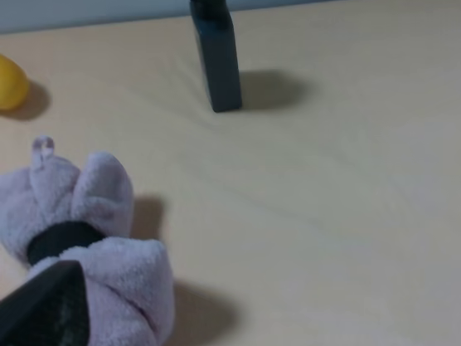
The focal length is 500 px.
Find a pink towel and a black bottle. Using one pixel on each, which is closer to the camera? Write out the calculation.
Pink towel: at (43, 195), depth ≈ 37.2 cm
Black bottle: at (212, 21), depth ≈ 46.7 cm
Depths: 37.2 < 46.7
Closer: pink towel
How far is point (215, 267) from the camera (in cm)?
41.4
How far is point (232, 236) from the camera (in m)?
0.432
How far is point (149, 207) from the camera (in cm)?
45.7
